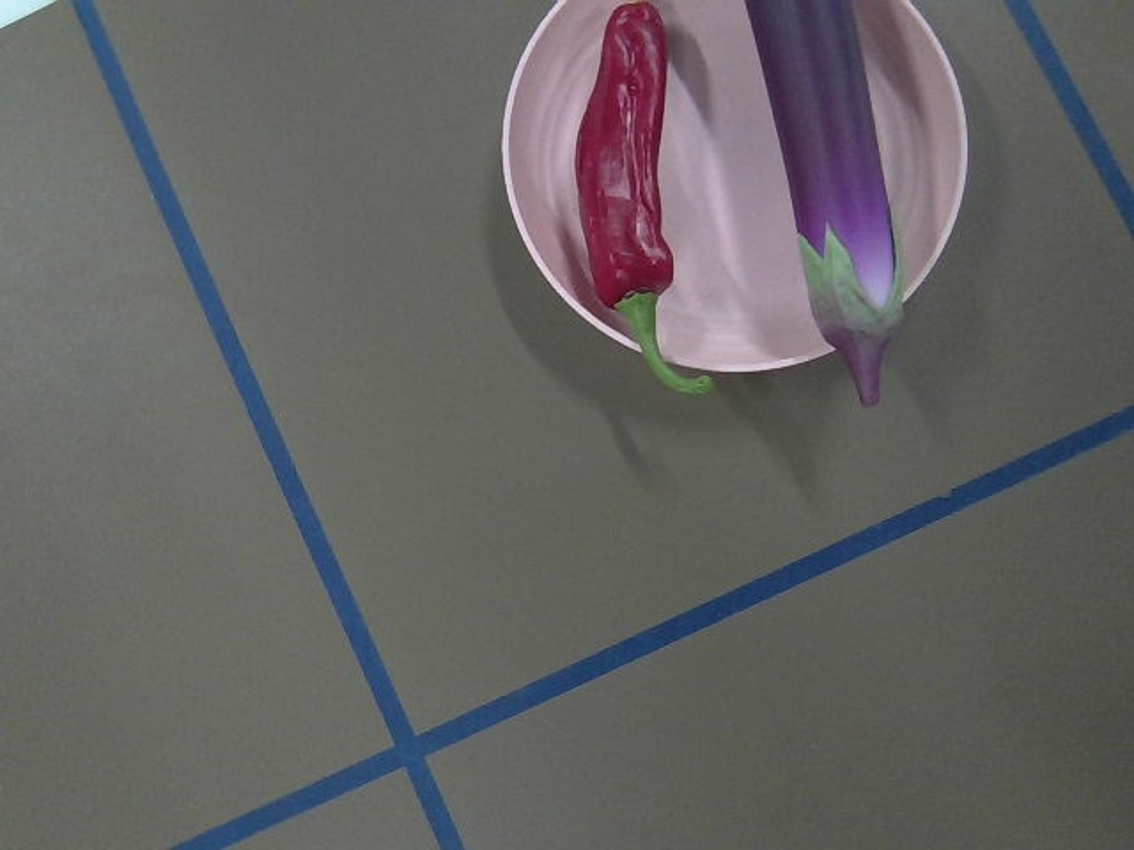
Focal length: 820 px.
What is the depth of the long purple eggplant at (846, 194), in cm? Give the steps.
Actual size ~ 3.5 cm
Edges: (794, 205), (884, 187)
Size in the image = sqrt((884 - 794)**2 + (205 - 187)**2) = 92 px
Depth = focal length * actual size / size in the image = 820 * 3.5 / 92 = 31.2 cm
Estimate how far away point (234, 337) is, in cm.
39.1
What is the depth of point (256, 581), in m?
0.383
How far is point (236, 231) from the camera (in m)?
0.395
